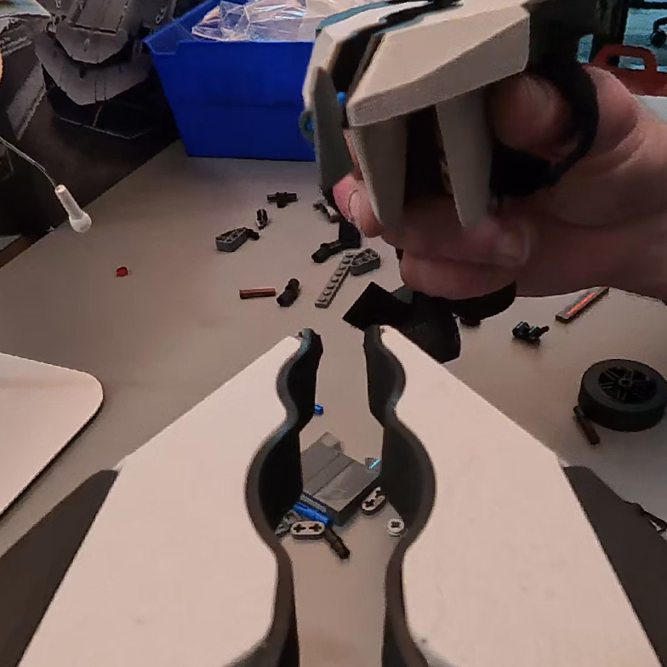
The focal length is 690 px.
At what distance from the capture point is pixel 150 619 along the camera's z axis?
7.0 centimetres

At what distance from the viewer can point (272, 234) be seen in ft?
1.758

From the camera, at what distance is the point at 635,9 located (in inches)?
136.44

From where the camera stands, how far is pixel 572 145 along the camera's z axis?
0.222 meters

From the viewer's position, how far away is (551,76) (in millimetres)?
208

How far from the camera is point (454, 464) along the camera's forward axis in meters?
0.094

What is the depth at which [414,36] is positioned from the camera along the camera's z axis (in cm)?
17.1
